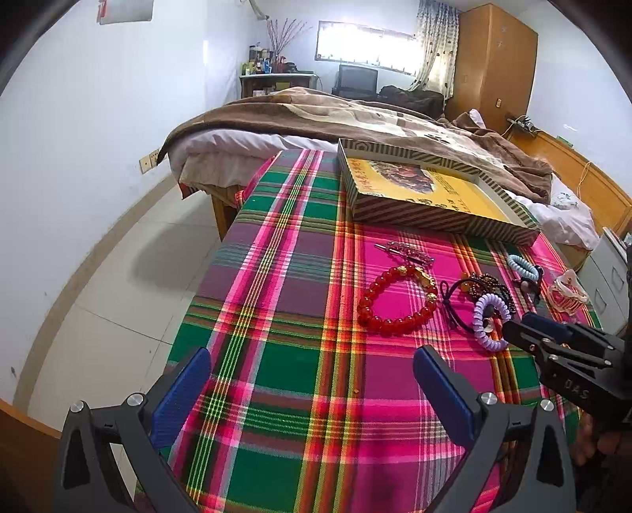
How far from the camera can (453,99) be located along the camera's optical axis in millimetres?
1736

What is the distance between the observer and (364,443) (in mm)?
115

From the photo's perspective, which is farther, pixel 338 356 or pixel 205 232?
pixel 205 232

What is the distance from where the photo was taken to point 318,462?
0.348 feet

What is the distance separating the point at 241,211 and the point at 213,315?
142 millimetres

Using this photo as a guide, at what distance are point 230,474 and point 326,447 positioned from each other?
58 mm

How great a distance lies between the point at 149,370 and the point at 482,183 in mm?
1019

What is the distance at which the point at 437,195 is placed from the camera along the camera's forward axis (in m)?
0.332

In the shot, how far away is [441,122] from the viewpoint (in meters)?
1.559

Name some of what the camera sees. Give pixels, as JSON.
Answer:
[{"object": "red bead bracelet", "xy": [395, 300]}]

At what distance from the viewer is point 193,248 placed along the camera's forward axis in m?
0.966

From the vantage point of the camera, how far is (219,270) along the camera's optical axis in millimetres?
199

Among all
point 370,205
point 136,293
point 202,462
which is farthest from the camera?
point 136,293

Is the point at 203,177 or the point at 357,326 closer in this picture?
the point at 357,326

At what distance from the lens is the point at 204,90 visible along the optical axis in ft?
4.358

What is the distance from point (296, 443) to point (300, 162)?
39.2cm

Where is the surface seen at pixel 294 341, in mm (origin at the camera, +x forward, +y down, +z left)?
(161, 44, 12)

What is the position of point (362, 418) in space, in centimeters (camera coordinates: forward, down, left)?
(12.6, 8.6, -3.0)
